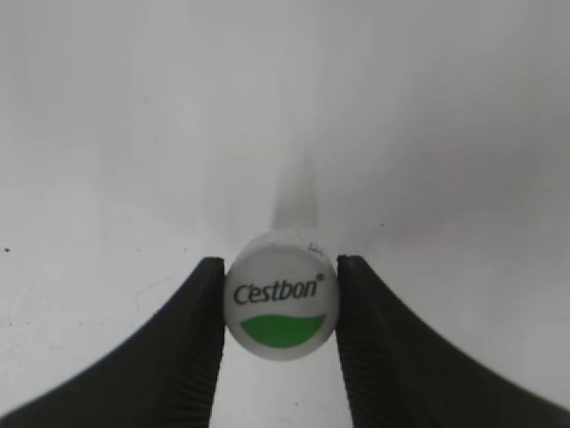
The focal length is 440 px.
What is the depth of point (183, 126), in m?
0.13
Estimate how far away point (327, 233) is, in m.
0.14
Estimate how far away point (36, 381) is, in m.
0.15
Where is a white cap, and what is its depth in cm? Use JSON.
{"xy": [282, 306], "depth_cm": 10.8}
